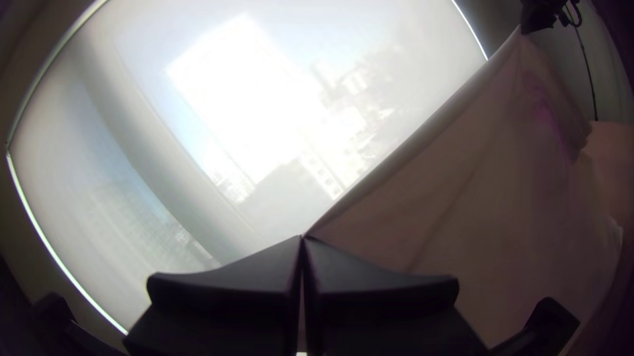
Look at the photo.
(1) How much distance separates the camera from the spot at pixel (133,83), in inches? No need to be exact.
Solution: 18 inches.
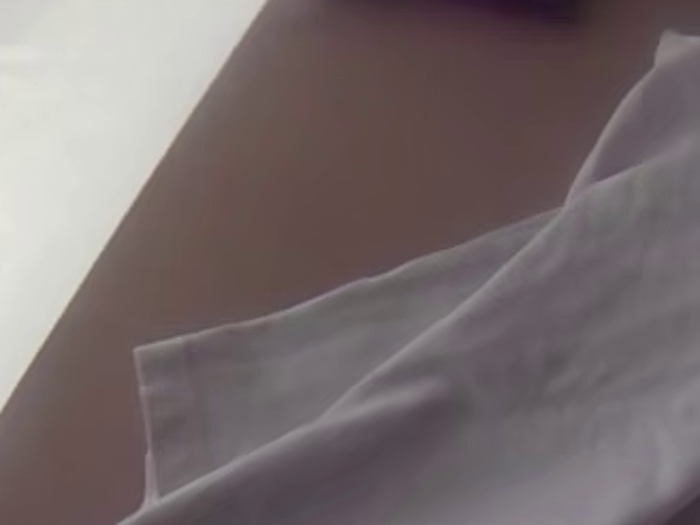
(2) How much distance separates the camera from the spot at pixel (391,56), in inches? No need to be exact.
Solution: 20 inches.
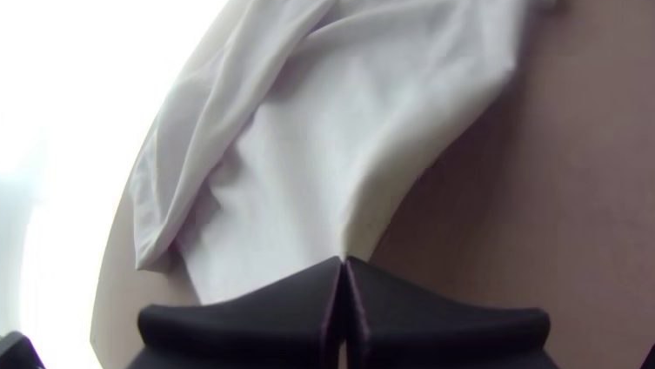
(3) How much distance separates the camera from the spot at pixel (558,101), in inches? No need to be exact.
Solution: 6 inches.
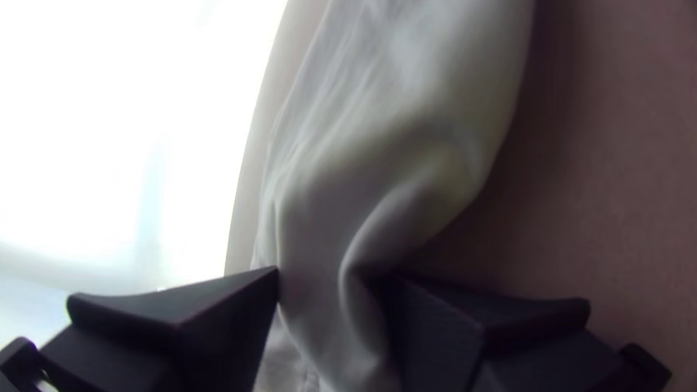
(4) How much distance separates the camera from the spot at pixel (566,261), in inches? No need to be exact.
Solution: 2 inches.
